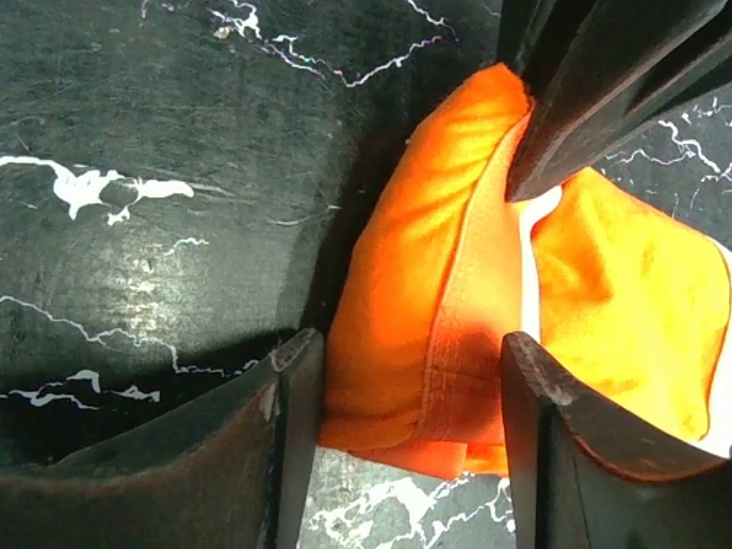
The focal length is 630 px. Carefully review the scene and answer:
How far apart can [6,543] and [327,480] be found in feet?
0.379

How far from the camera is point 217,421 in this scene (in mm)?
92

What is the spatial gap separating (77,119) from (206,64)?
0.099 ft

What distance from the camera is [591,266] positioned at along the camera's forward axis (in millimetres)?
169

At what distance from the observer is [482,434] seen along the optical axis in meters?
0.143

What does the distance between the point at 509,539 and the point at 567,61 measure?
0.456ft

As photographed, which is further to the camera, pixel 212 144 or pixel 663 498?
pixel 212 144

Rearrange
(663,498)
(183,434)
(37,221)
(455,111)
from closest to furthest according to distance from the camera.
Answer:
(663,498)
(183,434)
(37,221)
(455,111)

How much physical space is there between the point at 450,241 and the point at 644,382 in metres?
0.074

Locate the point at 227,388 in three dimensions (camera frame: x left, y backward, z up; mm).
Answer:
(23, -108, -19)

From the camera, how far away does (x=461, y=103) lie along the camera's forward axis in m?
0.151

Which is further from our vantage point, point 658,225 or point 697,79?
point 658,225

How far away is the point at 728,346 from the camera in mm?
186

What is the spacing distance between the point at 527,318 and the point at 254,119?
8.2 centimetres

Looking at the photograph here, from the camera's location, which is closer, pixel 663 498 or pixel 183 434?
pixel 663 498

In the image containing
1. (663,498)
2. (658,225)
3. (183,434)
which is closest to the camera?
(663,498)

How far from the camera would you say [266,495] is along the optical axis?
0.101 m

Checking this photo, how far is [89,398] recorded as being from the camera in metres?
0.132

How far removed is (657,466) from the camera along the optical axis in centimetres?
6.2

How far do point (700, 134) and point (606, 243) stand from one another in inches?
4.83

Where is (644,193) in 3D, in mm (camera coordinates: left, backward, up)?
(-106, -229, 31)

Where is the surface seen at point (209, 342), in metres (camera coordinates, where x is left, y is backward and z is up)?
(0.034, -0.144, -0.015)

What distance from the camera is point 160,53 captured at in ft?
0.462
